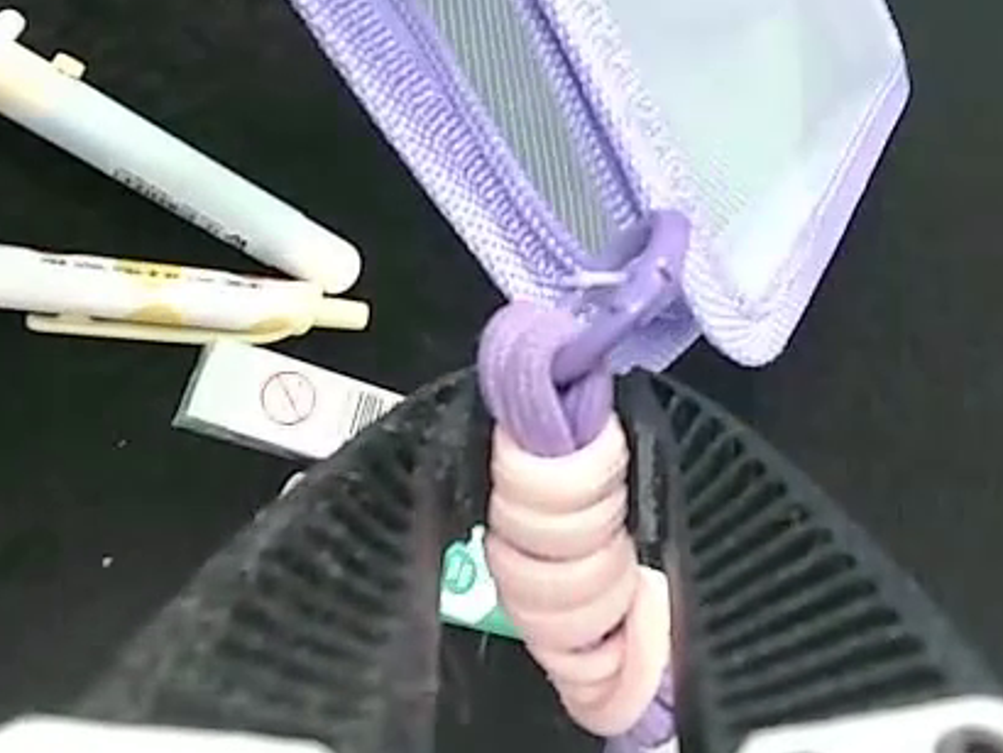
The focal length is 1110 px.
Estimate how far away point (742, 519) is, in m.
0.105
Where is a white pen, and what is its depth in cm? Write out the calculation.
Position in the image: (72, 292)
Edges: (111, 335), (120, 260)
Apparent size = √((120 - 111)² + (335 - 260)²) = 76 px
Physical size ≈ 1.4 cm
Distance from the camera = focal length · physical size / apparent size = 1110 · 1.4 / 76 = 20.4 cm
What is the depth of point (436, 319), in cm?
23.1
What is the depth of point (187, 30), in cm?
22.1
